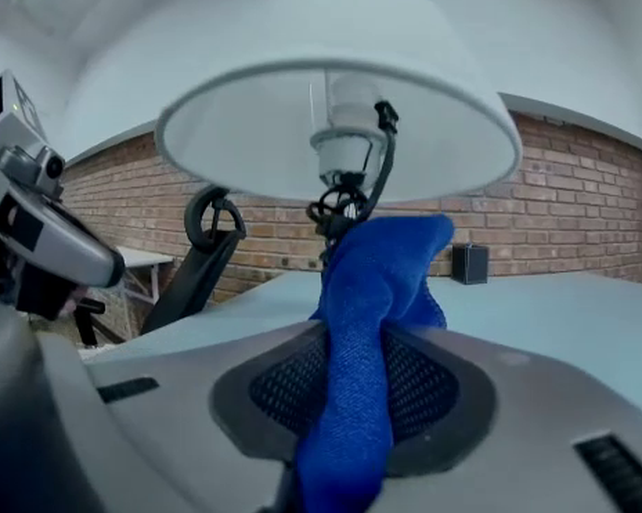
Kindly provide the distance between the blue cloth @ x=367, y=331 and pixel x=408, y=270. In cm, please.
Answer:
3.8 cm.
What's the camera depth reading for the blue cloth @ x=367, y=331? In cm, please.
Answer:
10.1 cm.
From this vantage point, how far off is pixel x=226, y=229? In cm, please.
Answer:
89.1 cm.
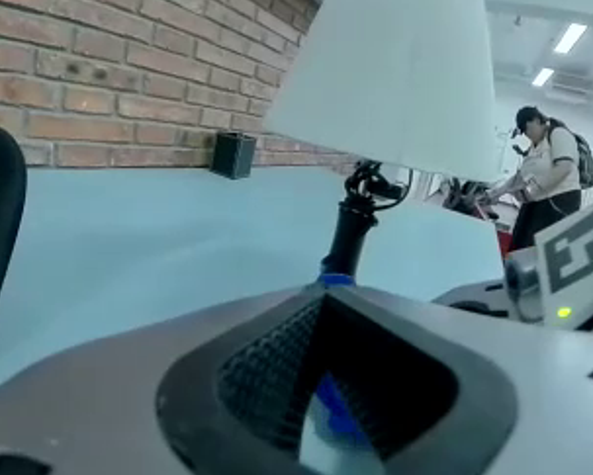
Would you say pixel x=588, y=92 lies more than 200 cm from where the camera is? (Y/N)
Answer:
Y.
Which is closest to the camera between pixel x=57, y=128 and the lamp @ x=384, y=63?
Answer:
The lamp @ x=384, y=63.
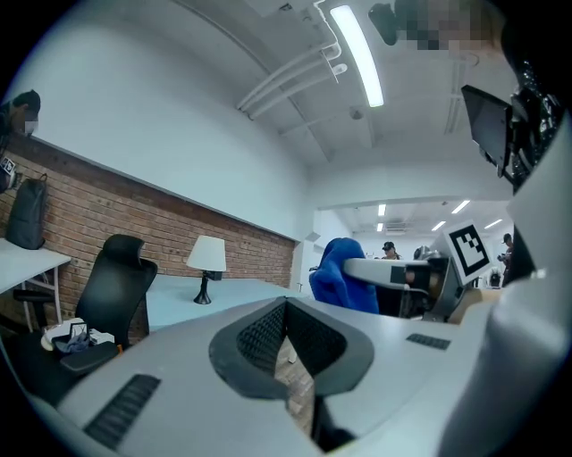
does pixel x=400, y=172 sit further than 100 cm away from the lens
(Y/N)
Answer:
Y.
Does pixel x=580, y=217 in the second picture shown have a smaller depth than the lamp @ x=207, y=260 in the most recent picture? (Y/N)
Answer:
Y.
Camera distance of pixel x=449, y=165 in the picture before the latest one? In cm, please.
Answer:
16.8 cm.
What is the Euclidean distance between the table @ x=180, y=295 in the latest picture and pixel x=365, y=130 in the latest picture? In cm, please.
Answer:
314.6 cm.
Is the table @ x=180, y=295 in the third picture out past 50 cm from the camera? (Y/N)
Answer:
Y.
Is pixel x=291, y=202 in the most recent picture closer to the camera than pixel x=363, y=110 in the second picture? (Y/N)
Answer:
N.
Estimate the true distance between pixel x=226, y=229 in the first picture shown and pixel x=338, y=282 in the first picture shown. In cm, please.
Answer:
89.8 cm.
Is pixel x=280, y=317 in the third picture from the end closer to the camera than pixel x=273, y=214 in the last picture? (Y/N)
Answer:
Y.
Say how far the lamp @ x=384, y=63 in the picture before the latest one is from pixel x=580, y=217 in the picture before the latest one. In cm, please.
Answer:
16.2 cm.
